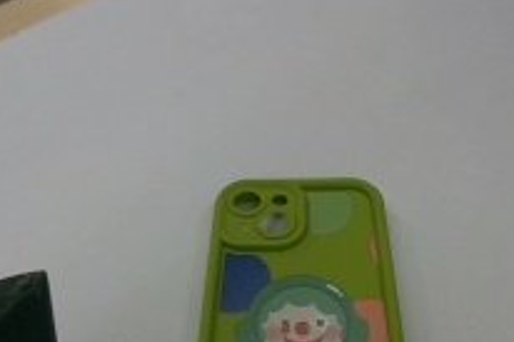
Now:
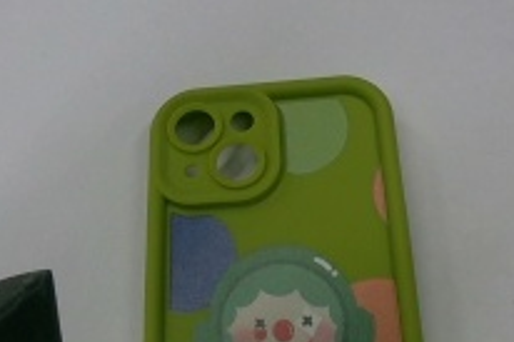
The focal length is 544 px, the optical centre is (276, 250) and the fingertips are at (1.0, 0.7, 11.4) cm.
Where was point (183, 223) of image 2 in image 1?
[234, 259]
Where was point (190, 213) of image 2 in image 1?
[240, 253]
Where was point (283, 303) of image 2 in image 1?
[302, 311]
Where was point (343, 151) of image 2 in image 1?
[348, 222]
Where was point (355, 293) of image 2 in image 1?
[355, 307]
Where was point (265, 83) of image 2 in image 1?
[297, 179]
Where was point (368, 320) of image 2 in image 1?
[364, 325]
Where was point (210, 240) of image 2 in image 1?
[253, 270]
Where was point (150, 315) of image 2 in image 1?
[205, 314]
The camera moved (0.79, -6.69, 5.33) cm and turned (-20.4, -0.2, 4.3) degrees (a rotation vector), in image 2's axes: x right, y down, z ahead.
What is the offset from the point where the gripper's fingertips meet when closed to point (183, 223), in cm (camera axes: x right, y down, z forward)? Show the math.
Match in image 1: (234, 259)
Lens distortion: small
Corrected for the turn = (234, 259) rotated by (20.4, 0.2, -4.3) degrees = (227, 61)
Disparity in y = 61 - 223 = -162 px
Pixels from centre = 61 - 250 = -189 px
Depth = (focal length × move down - pixels from centre × move ahead) / disparity = (544 × (-6.69) - (-189) × 5.33) / (-162) = (-3639.36 - (-1007.37)) / (-162) = -2631.99 / (-162) = 16.2 cm
Right of the camera = (x - centre x) × depth / focal length = (183 - 276) × 16.2 / 544 = -2.8 cm
Down from the camera = (y - centre y) × depth / focal length = (223 - 250) × 16.2 / 544 = -0.8 cm
From the fingertips = (right, down, depth) - fingertips = (-2.8, -0.8, 16.2) - (1.0, 0.7, 11.4) = (-3.8, -1.5, 4.8) cm
Would the fingertips close on that exact spot? no
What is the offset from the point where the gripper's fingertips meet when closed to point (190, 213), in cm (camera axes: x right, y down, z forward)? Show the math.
Match in image 1: (240, 253)
Lens distortion: small
Corrected for the turn = (240, 253) rotated by (20.4, 0.2, -4.3) degrees = (232, 54)
Disparity in y = 54 - 213 = -159 px
Pixels from centre = 54 - 250 = -196 px
Depth = (focal length × move down - pixels from centre × move ahead) / disparity = (544 × (-6.69) - (-196) × 5.33) / (-159) = (-3639.36 - (-1044.68)) / (-159) = -2594.68 / (-159) = 16.3 cm
Right of the camera = (x - centre x) × depth / focal length = (190 - 276) × 16.3 / 544 = -2.6 cm
Down from the camera = (y - centre y) × depth / focal length = (213 - 250) × 16.3 / 544 = -1.1 cm
From the fingertips = (right, down, depth) - fingertips = (-2.6, -1.1, 16.3) - (1.0, 0.7, 11.4) = (-3.6, -1.8, 4.9) cm
Would the fingertips close on that exact spot? no
